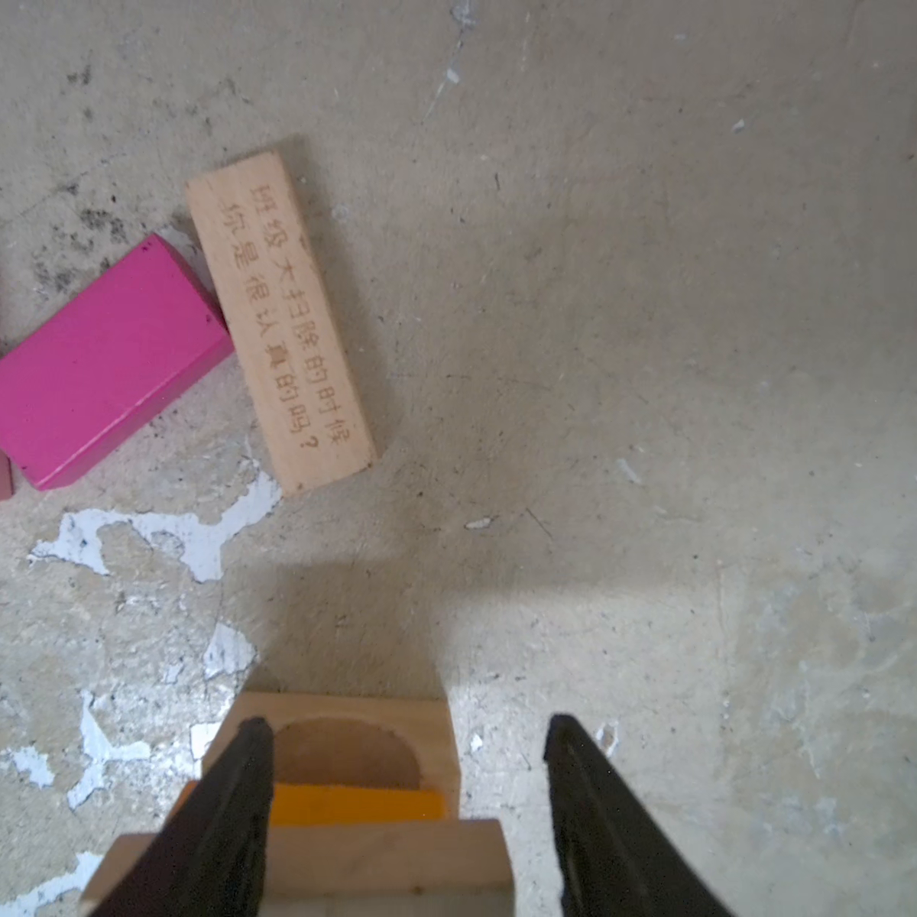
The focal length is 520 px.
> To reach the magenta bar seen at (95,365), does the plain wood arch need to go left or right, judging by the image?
Left
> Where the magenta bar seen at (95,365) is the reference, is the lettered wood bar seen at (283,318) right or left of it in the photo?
Right
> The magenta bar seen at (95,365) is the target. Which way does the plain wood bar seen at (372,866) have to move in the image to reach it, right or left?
Left
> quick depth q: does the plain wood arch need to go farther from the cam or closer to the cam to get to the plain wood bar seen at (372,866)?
Closer
